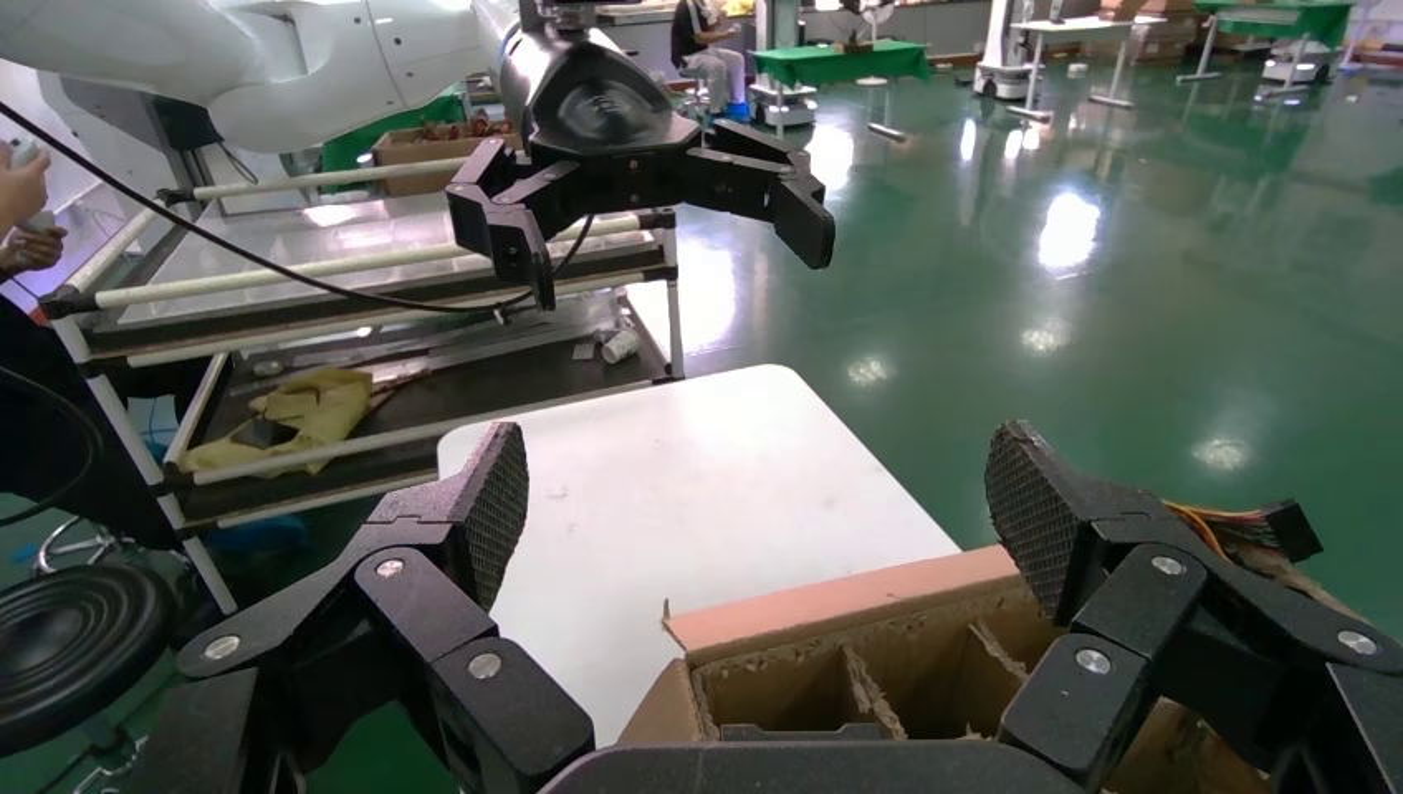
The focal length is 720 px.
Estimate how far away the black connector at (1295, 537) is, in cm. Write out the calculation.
True span ≈ 3.9 cm
Edges: (1277, 504), (1307, 558)
Span in pixels = √((1307 − 1277)² + (558 − 504)²) = 62 px
Distance from the camera = focal length × true span ÷ span in pixels = 720 × 3.9 ÷ 62 = 45.3 cm
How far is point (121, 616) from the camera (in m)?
1.114
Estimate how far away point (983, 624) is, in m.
0.463
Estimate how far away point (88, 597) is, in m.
1.151
